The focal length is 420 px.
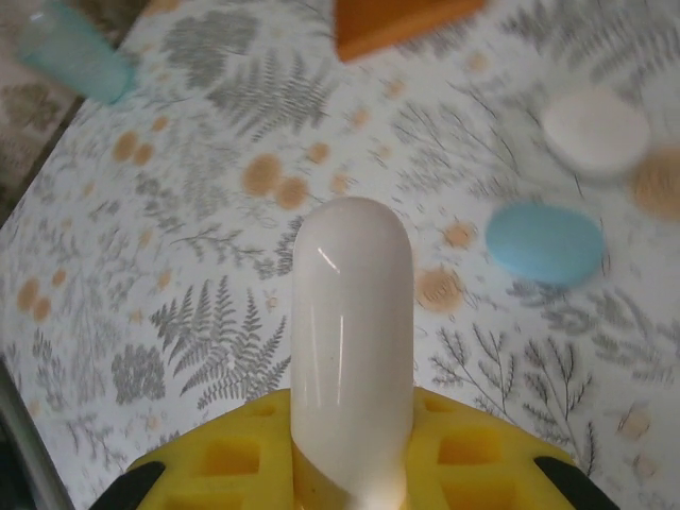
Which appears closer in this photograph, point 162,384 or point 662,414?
point 662,414

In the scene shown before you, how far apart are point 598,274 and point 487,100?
0.14 metres

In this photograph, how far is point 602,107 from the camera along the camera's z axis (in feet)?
0.75

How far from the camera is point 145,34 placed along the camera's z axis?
53.1 cm

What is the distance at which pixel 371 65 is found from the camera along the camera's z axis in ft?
1.13

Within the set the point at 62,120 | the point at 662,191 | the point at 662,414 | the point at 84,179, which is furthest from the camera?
the point at 62,120

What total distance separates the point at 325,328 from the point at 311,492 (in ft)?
0.09

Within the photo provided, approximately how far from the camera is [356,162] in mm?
322

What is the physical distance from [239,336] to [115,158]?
0.966 feet

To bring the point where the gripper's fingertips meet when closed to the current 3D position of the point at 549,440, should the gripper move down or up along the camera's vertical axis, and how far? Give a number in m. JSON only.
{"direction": "down", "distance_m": 0.062}

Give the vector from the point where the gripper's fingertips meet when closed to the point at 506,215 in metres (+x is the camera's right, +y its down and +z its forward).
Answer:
(0.092, -0.058, 0.142)

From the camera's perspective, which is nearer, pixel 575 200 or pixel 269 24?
pixel 575 200

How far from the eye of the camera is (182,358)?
342 mm

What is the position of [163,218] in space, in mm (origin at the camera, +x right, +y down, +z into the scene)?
(-176, -36, 405)

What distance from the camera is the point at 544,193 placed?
0.25 meters

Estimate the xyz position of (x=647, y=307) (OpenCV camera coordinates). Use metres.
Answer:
(0.158, 0.027, 0.213)

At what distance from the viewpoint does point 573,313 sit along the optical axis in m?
0.23

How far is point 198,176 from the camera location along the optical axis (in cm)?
40.0

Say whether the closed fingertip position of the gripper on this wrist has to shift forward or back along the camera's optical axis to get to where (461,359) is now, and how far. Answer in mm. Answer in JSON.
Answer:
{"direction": "forward", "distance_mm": 153}

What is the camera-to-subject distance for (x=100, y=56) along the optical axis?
0.46m

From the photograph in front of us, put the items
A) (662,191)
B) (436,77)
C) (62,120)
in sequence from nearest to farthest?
(662,191) < (436,77) < (62,120)

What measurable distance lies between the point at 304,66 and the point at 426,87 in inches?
5.04

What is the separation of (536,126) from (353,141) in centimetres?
13.3

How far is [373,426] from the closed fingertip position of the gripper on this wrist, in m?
0.03

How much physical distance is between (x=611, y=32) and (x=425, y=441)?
0.31 metres

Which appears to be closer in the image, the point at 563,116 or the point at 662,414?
the point at 662,414

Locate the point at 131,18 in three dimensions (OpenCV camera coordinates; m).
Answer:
(-0.318, -0.355, 0.616)
